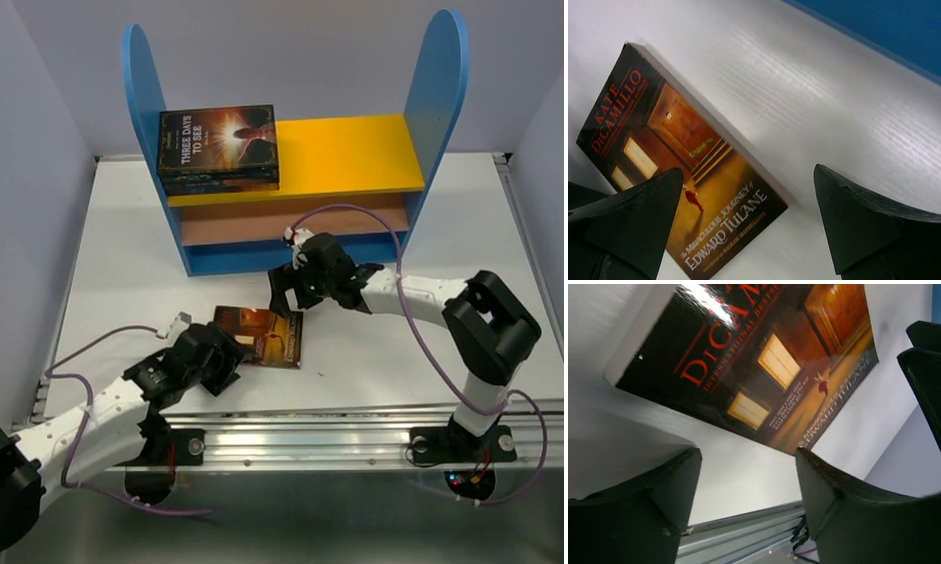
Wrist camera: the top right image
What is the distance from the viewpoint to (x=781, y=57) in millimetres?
175

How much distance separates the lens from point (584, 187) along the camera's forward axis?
0.239 m

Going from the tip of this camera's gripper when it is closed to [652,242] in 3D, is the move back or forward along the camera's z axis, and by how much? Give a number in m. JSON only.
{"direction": "back", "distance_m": 0.043}

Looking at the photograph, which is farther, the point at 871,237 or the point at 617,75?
the point at 617,75

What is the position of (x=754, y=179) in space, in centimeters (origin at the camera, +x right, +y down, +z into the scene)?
(-0.1, 2.9, 18.2)

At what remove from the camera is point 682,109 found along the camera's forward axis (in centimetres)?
19.6

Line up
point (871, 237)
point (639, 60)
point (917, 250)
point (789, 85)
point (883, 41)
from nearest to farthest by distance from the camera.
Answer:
1. point (917, 250)
2. point (871, 237)
3. point (883, 41)
4. point (789, 85)
5. point (639, 60)

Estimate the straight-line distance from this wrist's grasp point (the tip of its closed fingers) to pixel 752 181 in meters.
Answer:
0.036

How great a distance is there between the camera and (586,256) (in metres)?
0.066

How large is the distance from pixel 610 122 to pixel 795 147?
7.15 inches

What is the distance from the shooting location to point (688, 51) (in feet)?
0.658

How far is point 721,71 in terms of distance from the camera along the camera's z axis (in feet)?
0.633

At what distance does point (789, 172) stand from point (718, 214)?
70 mm

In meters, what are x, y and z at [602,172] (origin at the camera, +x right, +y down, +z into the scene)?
(-0.159, 0.032, 0.237)

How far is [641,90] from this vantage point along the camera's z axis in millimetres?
207

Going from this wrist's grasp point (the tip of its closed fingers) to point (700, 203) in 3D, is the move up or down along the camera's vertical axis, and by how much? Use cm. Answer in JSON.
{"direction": "down", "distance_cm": 3.4}

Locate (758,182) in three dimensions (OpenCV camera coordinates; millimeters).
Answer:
(2, 32, 181)

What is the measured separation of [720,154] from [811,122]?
0.076m

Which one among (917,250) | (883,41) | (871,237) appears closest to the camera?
(917,250)

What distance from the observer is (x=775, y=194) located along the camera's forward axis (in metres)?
0.179

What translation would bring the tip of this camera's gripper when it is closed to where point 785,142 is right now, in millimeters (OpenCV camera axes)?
(29, -18, 33)

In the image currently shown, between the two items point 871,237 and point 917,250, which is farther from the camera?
point 871,237

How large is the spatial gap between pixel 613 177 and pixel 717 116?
13.1 cm

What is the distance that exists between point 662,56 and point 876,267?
0.221 m

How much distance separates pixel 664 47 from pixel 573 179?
20.2cm

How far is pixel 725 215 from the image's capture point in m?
0.193

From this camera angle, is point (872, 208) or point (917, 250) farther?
point (872, 208)
